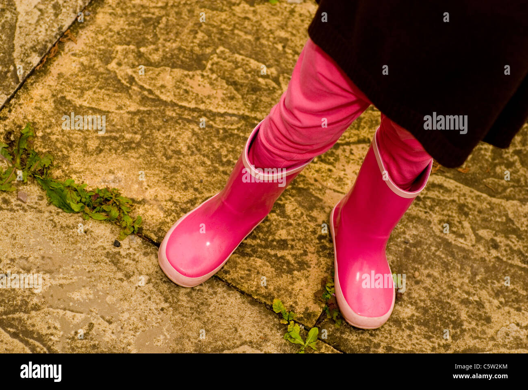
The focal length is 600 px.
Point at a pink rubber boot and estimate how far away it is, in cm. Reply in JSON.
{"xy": [368, 241], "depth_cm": 68.3}
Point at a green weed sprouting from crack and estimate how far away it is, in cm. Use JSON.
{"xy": [295, 328], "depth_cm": 67.9}
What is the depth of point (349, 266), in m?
0.69
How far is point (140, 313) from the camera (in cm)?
66.5
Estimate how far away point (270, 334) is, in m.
0.68
